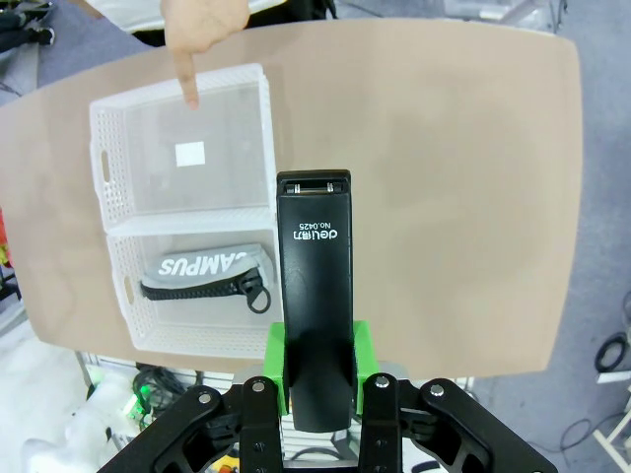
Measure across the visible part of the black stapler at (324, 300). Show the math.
Physical size: about 2.4 cm
Edges: (283, 302), (352, 300)
Size in the image = sqrt((352 - 283)^2 + (302 - 300)^2) = 69 px
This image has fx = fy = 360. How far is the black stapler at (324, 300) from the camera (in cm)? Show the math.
Depth = focal length * physical size / size in the image = 360 * 2.4 / 69 = 12.5 cm
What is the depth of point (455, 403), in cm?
9.2
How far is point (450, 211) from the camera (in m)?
0.511
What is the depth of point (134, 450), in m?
0.073
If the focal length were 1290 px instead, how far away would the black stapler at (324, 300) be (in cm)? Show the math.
Depth = focal length * physical size / size in the image = 1290 * 2.4 / 69 = 44.9 cm
